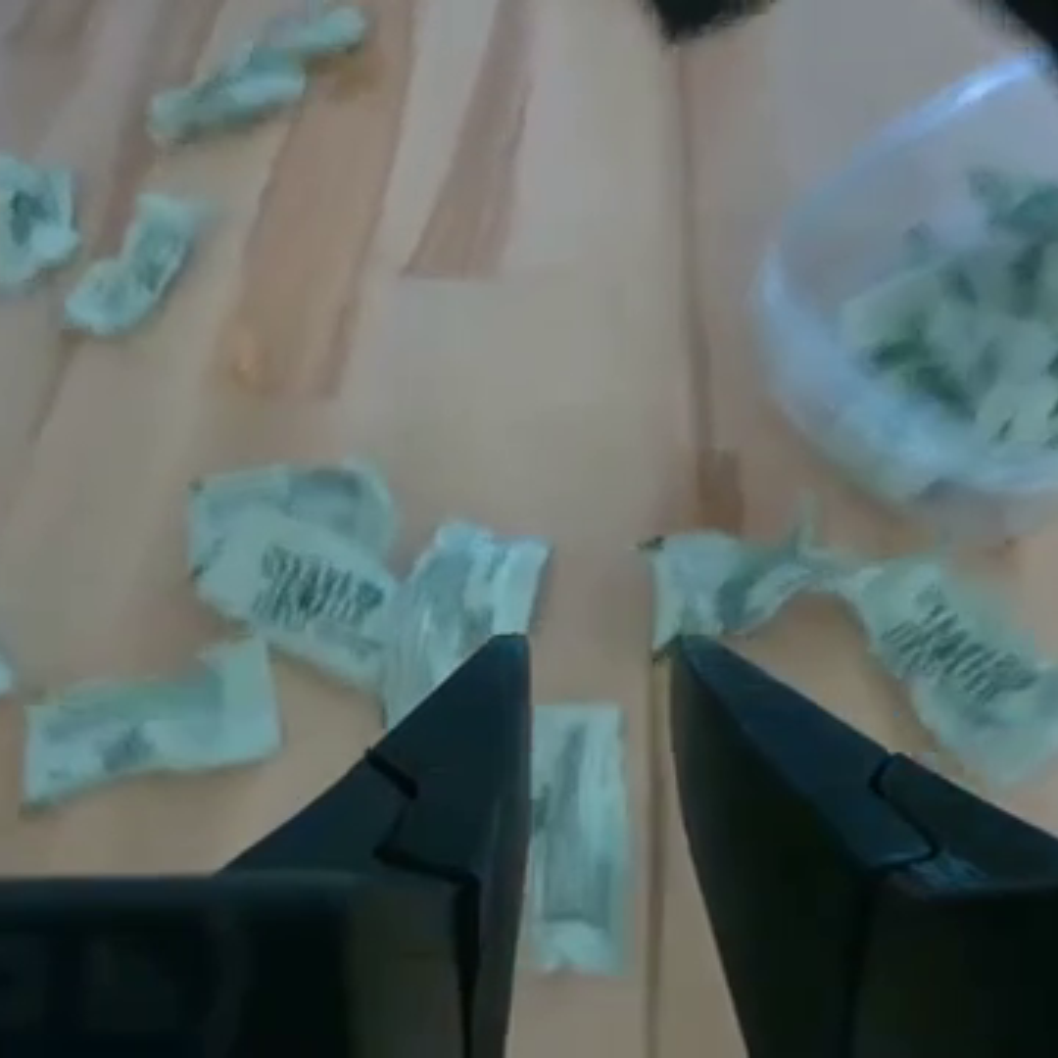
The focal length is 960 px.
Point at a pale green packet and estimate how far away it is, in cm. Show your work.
Position in the image: (577, 900)
Edge pixels: (577, 706), (577, 971)
Size in the image = 971 − 706 = 265 px
Physical size ≈ 5.3 cm
Distance = focal length × physical size / size in the image = 960 × 5.3 / 265 = 19.2 cm
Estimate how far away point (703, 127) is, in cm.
31.8
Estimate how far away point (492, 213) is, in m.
0.30
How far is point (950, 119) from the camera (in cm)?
24.7
